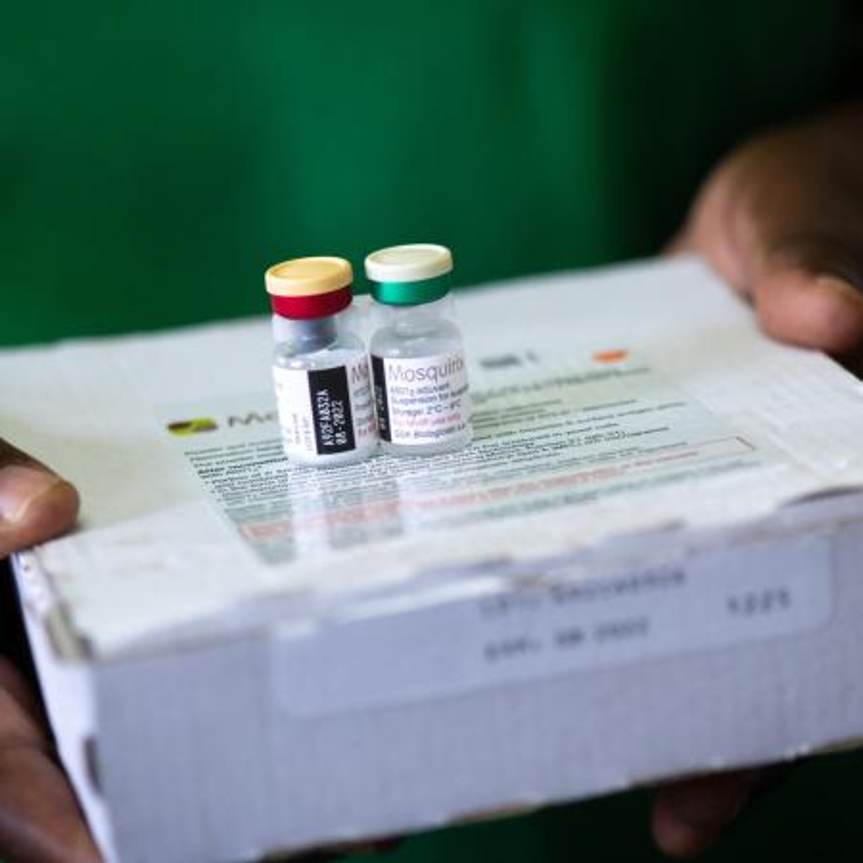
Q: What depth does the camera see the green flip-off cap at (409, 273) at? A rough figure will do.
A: 38 cm
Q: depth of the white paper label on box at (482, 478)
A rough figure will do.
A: 37 cm
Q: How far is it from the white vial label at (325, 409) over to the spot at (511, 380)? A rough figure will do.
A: 6 cm
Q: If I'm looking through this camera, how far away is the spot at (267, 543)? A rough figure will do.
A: 35 cm
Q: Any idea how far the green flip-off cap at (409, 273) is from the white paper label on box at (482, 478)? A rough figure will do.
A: 4 cm
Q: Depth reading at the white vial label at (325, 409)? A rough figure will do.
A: 38 cm
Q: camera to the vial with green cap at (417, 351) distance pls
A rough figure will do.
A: 39 cm
